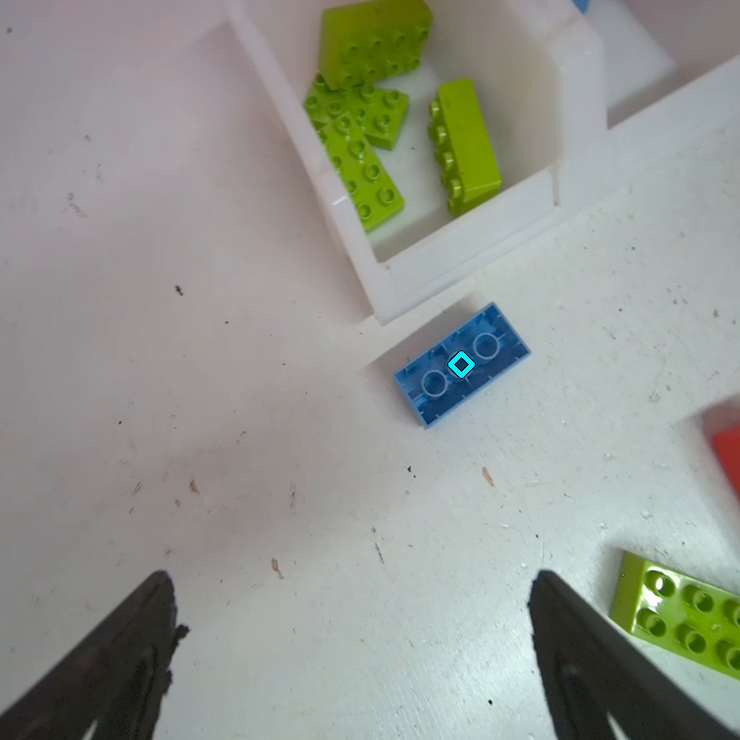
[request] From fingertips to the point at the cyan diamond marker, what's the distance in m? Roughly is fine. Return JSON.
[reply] {"estimate_m": 0.15}
